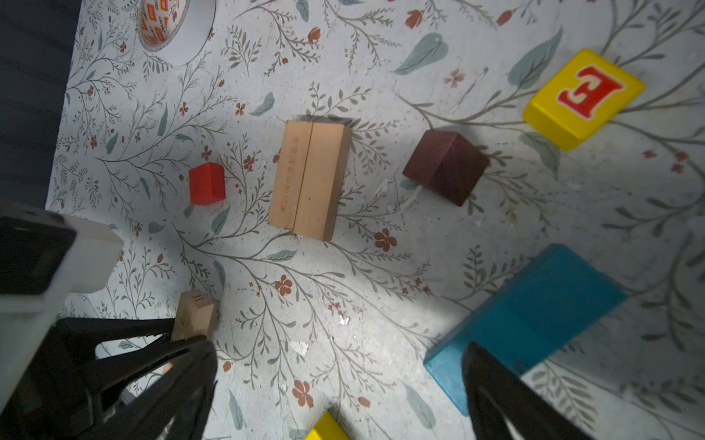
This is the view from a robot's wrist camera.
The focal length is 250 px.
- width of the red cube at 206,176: 3 centimeters.
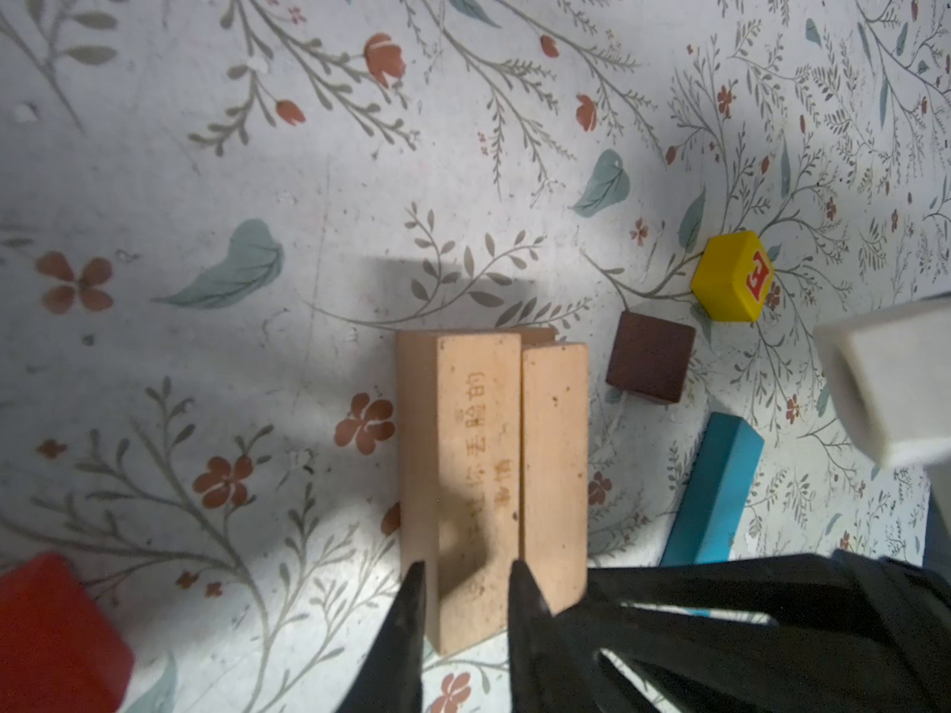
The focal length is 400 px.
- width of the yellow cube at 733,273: 3 centimeters.
